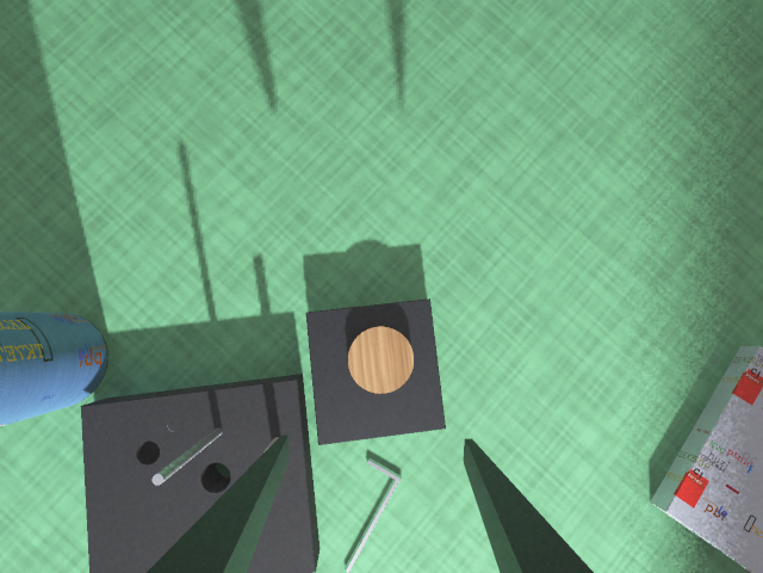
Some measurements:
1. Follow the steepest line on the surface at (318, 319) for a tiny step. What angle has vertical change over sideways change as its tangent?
0°.
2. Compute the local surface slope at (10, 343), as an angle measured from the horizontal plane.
90°.
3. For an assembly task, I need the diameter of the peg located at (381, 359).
3 cm.
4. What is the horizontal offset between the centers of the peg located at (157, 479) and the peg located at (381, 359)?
9 cm.
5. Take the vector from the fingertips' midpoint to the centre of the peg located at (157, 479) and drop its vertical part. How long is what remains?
8 cm.
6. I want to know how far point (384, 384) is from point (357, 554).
10 cm.
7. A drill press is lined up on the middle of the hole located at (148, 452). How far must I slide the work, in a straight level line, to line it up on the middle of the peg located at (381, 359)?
13 cm.
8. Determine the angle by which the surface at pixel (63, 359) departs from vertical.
0°.
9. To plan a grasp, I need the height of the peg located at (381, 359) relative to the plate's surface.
1 cm.
